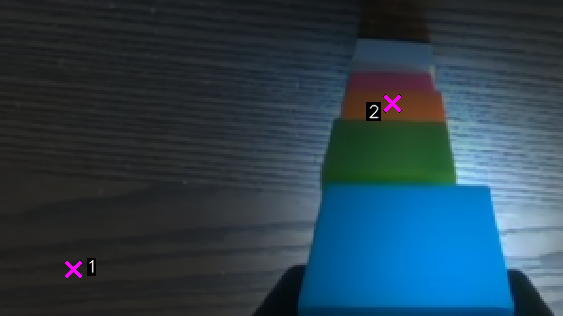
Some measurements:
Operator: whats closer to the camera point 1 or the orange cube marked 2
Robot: I'd say the orange cube marked 2.
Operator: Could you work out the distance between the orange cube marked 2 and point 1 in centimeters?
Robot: Straight line: 17.1 cm.
